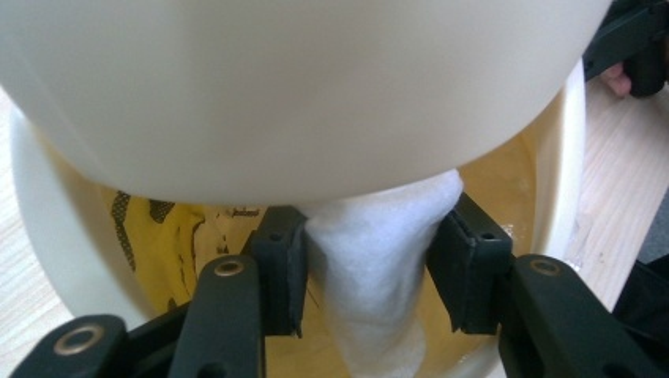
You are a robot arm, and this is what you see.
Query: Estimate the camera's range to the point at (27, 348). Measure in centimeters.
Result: 19.0 centimeters
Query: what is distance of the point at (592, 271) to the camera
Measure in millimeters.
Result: 224 millimeters
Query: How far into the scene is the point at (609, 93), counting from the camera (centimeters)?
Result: 28.4 centimeters
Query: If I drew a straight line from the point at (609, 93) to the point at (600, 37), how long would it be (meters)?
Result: 0.092 meters
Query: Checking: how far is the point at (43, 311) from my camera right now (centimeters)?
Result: 19.7 centimeters
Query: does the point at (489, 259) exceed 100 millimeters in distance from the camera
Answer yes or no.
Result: no
